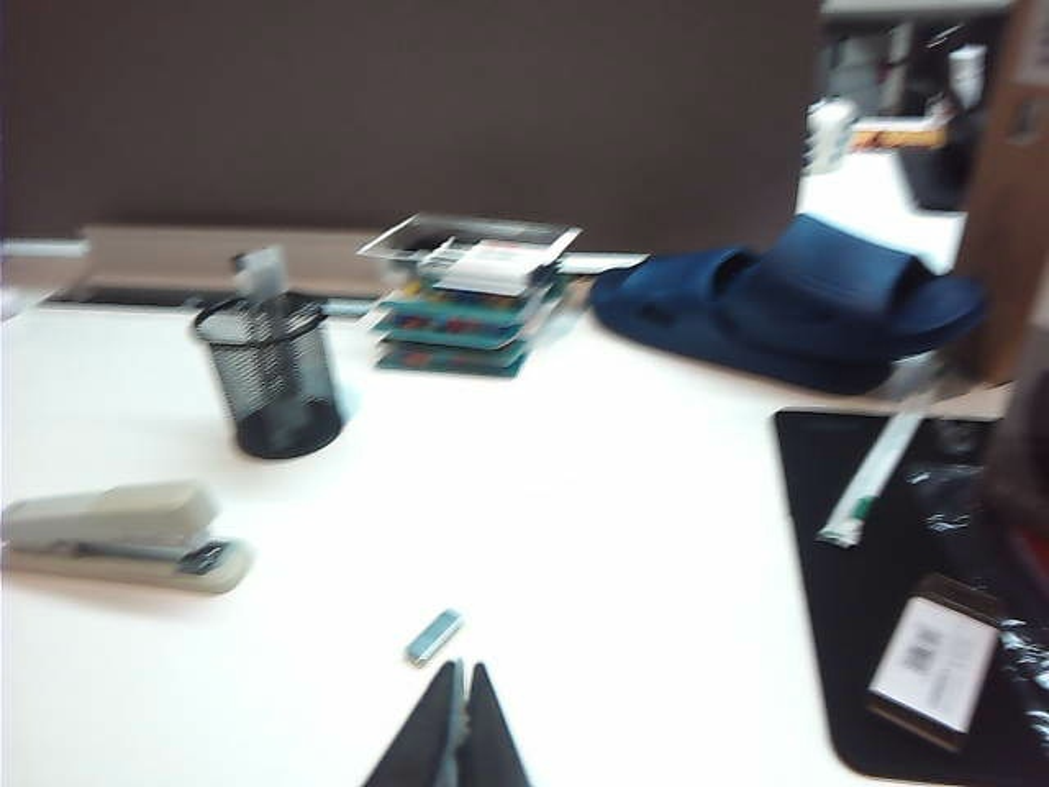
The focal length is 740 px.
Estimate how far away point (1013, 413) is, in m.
0.418
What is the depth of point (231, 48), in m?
0.744
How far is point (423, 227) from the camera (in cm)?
71.2
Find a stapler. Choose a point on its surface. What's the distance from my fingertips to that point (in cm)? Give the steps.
Where the fingertips would meet: pixel (464, 681), depth: about 9.6 cm
Stapler: pixel (143, 533), depth: about 42.5 cm
Ahead = object depth - fingertip depth = 42.5 - 9.6 = 32.9 cm
Right of the fingertips: about -21.2 cm
Down from the fingertips: about 4.4 cm
Distance = sqrt(ahead^2 + right^2 + down^2) = sqrt(32.9^2 + (-21.2)^2 + 4.4^2) = 39.4 cm
